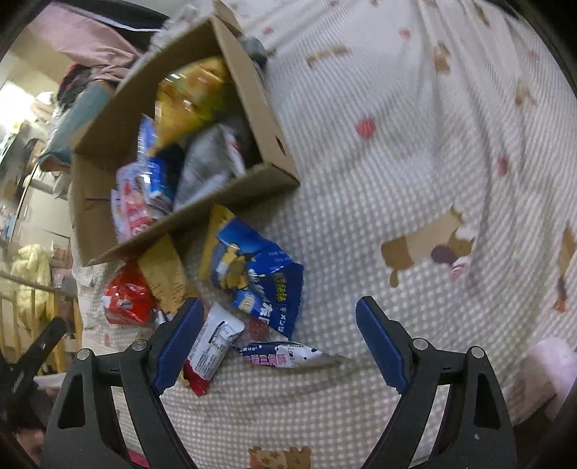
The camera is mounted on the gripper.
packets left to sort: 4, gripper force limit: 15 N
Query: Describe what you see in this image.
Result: A gripper is over a light sheet with a dog print, with several colourful packets lying loose next to an open container holding more of them.
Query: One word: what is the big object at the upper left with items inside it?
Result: Box
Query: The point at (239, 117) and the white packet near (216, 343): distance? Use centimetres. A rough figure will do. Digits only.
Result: 20
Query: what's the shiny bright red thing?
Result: It's a small glossy red packet.
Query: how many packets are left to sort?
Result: 4 packets
